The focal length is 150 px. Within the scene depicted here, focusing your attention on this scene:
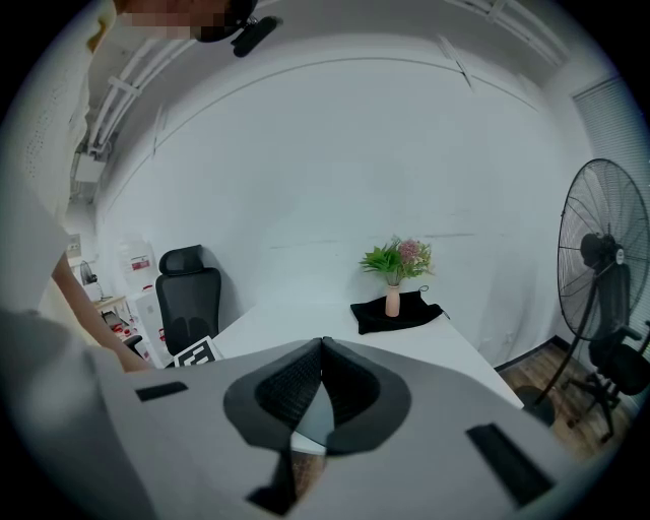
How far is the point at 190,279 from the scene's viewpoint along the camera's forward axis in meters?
0.708

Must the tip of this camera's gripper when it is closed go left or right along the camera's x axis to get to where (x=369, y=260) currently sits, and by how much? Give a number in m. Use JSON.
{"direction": "right", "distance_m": 0.173}

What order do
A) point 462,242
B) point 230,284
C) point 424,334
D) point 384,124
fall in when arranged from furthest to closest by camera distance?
1. point 230,284
2. point 462,242
3. point 384,124
4. point 424,334

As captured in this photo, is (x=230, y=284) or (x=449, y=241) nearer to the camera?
(x=449, y=241)

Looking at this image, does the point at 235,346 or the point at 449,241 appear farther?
the point at 449,241

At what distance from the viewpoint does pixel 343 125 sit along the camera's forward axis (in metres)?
0.564

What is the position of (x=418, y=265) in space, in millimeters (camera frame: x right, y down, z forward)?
(342, 13, 508)

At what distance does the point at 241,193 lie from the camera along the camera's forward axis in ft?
2.260

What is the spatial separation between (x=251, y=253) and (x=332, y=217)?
0.443 meters

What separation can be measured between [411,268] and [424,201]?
1.049 feet

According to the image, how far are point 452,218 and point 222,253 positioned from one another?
1179 millimetres

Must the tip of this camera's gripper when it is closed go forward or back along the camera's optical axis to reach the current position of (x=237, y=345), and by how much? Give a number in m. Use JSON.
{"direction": "forward", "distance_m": 0.356}

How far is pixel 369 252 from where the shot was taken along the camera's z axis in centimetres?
65.7

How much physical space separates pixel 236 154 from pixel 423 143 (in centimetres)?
93.1

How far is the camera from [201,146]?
67.0 centimetres

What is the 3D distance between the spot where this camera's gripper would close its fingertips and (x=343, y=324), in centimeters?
49.3

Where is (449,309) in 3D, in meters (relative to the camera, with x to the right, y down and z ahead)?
(0.633, 0.241, 0.638)

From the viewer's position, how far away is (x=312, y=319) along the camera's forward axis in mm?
615

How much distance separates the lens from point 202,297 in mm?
710

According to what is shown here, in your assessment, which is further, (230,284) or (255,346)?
(230,284)

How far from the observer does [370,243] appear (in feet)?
2.132

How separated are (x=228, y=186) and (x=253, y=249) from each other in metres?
0.376

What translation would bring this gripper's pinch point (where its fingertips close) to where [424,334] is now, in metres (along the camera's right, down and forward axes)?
(0.334, 0.187, 0.322)

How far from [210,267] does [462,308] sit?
139.4cm

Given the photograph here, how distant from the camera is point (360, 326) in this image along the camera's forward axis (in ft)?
1.696

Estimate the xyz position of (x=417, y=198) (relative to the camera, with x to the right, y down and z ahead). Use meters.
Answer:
(0.406, -0.277, 0.583)

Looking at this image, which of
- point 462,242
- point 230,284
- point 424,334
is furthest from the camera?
point 230,284
